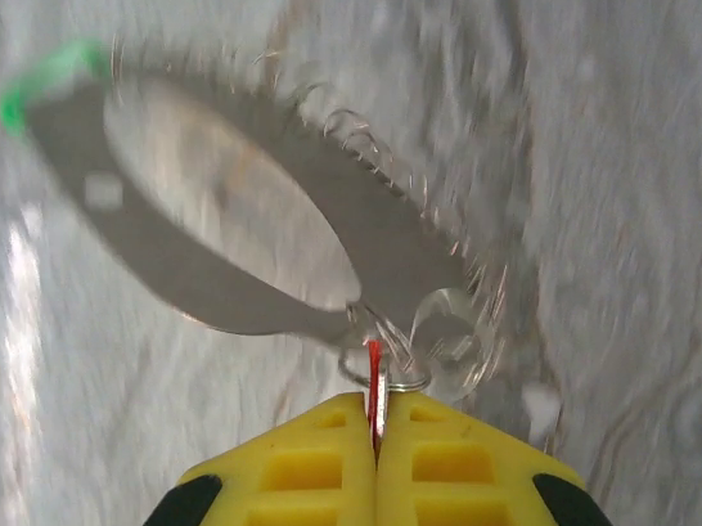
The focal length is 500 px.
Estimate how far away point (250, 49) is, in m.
0.234
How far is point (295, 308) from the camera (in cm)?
21.0
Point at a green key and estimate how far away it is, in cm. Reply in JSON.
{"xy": [39, 86], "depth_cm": 21.0}
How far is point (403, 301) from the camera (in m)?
0.217
